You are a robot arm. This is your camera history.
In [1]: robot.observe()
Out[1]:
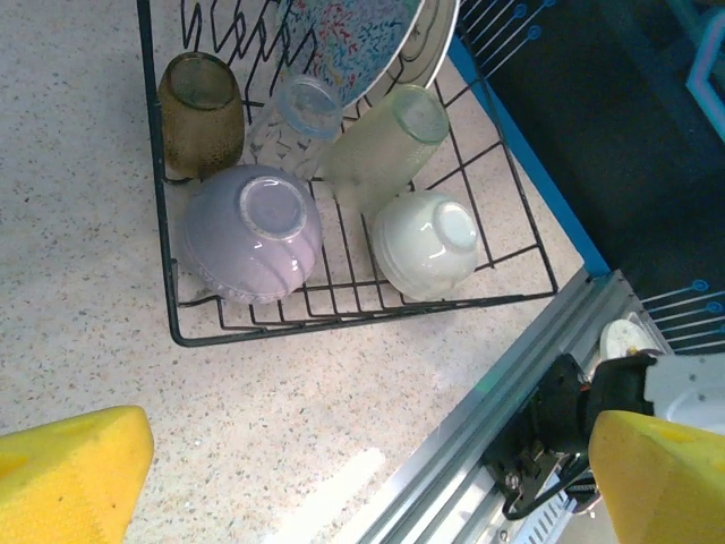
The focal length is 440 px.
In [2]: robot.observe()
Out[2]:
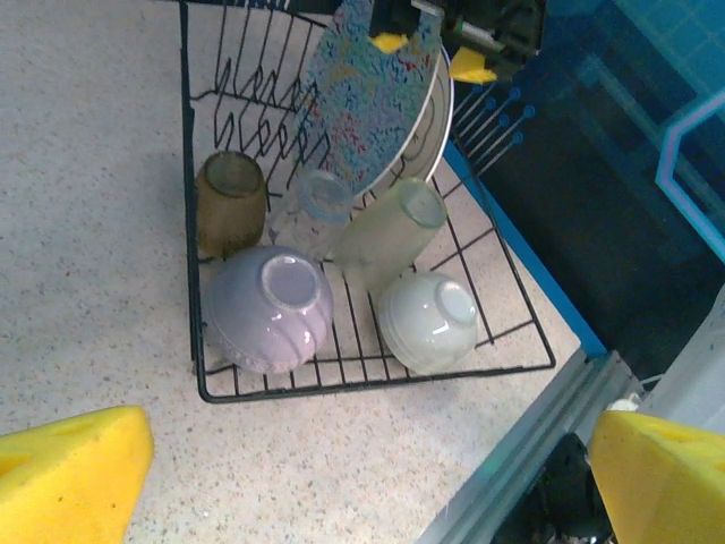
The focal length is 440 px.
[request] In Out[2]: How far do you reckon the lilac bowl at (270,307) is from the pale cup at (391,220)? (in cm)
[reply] 13.8 cm
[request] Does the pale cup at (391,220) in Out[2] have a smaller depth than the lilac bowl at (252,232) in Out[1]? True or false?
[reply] false
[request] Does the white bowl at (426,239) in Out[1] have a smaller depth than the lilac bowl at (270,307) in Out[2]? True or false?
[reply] false
